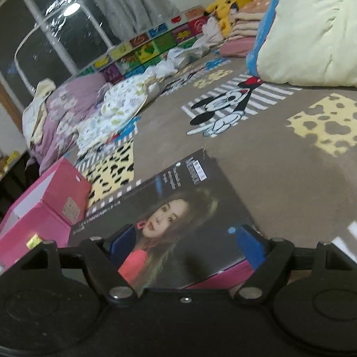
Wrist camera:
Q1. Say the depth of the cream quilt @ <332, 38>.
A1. 25.7cm.

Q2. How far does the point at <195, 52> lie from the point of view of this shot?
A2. 127.8cm.

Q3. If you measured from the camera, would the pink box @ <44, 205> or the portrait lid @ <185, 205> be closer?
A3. The portrait lid.

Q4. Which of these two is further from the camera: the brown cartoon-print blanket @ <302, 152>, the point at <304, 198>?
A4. The brown cartoon-print blanket @ <302, 152>.

